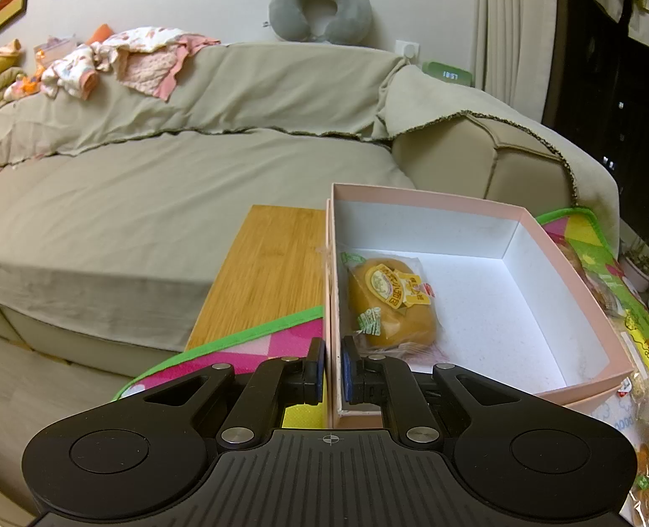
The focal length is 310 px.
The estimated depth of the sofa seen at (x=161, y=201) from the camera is 493 mm.
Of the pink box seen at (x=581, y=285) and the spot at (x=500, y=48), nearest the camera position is the pink box seen at (x=581, y=285).
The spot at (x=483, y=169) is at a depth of 339 mm.
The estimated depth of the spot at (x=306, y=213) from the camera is 357 mm.
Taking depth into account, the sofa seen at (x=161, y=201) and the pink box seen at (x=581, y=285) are 586 mm apart.
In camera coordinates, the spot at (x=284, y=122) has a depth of 824 mm.
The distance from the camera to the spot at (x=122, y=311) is 435 mm.
